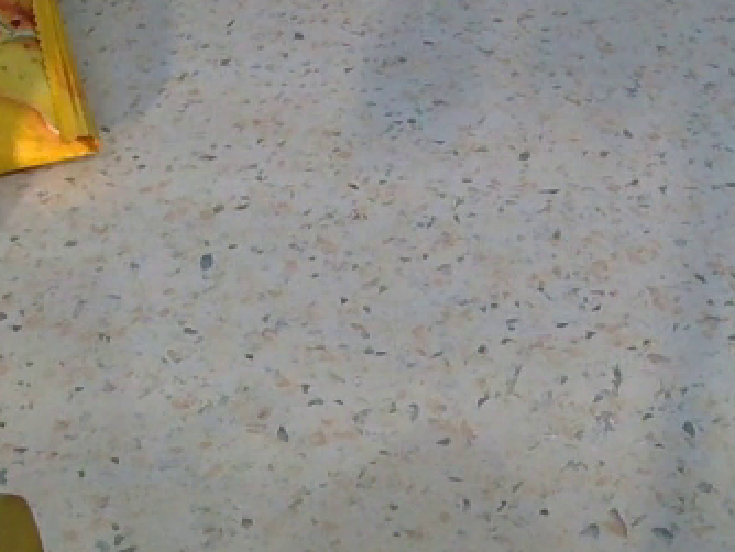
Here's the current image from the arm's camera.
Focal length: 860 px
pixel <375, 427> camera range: 7.6 in
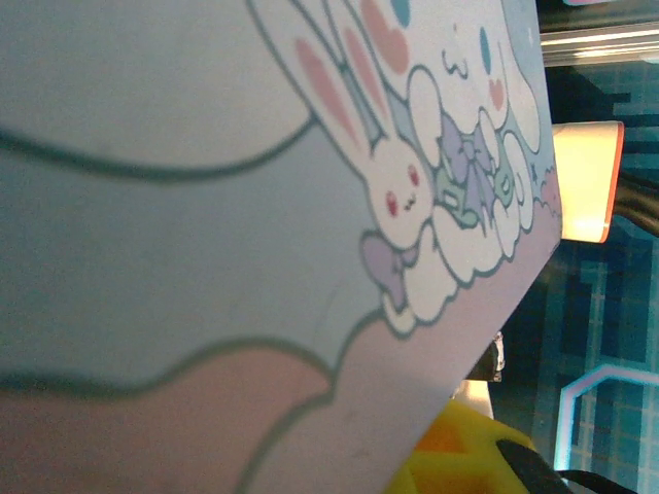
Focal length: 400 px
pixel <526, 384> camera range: 23.2 in
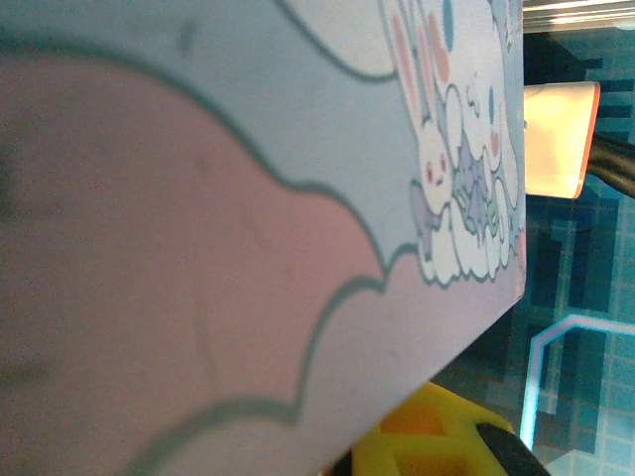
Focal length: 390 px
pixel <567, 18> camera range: 24.6 in
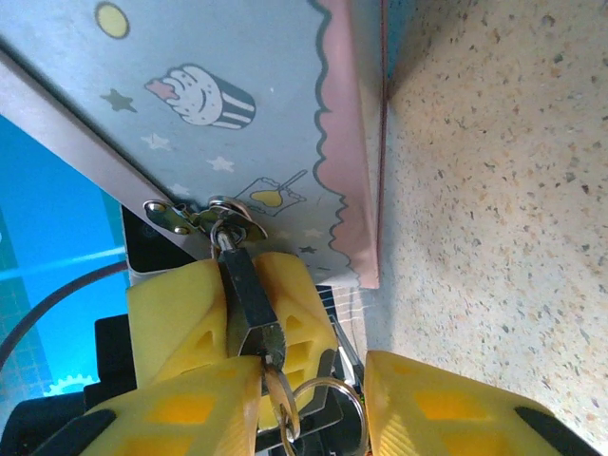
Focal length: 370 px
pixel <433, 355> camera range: 9.4 in
